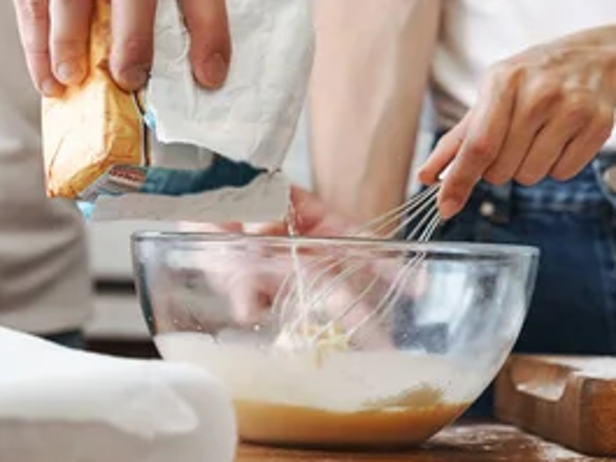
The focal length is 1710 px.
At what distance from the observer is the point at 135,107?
0.86m

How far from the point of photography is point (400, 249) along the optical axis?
3.00 feet

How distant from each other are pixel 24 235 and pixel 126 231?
124 centimetres

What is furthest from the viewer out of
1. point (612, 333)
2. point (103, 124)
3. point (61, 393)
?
point (612, 333)

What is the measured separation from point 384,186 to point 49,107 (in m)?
0.52

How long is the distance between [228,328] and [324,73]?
1.64ft

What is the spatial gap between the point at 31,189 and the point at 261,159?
497 mm

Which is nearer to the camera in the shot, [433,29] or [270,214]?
[270,214]

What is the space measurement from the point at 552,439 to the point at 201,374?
1.25 ft

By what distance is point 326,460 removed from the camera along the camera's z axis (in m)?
0.88

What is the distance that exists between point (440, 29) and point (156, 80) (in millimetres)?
618

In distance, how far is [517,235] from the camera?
1.38 metres

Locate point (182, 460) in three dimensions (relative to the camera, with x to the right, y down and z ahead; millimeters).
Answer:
(-50, 92, 691)

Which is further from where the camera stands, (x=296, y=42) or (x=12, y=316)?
(x=12, y=316)

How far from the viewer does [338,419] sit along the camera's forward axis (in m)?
0.92

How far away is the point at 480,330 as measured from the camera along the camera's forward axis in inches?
37.3

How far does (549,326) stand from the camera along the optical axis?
1374 mm

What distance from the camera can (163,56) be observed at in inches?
34.2

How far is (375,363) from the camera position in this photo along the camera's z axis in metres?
0.92

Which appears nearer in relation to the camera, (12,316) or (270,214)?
(270,214)

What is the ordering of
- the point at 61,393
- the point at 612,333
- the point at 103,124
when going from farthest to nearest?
the point at 612,333, the point at 103,124, the point at 61,393

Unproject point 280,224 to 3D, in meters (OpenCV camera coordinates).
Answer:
(-0.02, 0.00, 1.16)

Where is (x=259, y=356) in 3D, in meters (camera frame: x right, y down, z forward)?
(-0.03, 0.07, 0.94)
